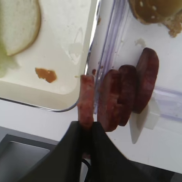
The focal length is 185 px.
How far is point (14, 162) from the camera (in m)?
0.446
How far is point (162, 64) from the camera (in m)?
0.192
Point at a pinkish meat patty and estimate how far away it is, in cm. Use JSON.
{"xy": [87, 100], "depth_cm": 11.6}
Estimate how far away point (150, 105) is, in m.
0.175
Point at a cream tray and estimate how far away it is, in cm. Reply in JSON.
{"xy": [66, 34], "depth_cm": 19.2}
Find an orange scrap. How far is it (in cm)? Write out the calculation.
Location: (45, 74)
Endpoints: (36, 73), (56, 77)
Apparent span = sqrt((56 - 36)^2 + (77 - 73)^2) = 20 px
Actual span: about 2.5 cm
Distance = focal length * actual span / apparent span = 185 * 2.5 / 20 = 23.1 cm
